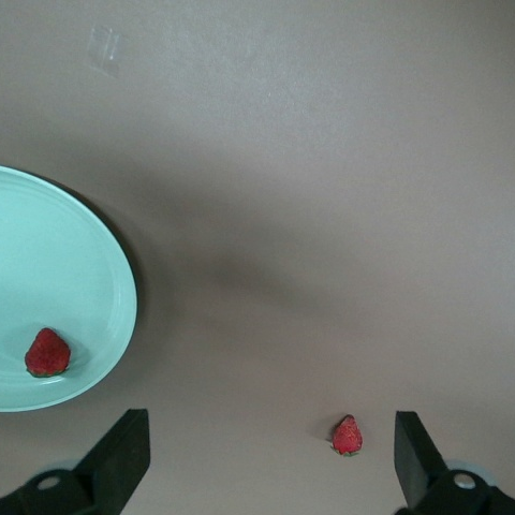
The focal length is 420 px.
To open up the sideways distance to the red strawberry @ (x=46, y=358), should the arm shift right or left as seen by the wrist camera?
Right.

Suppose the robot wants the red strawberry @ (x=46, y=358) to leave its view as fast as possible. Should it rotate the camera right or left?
Right.

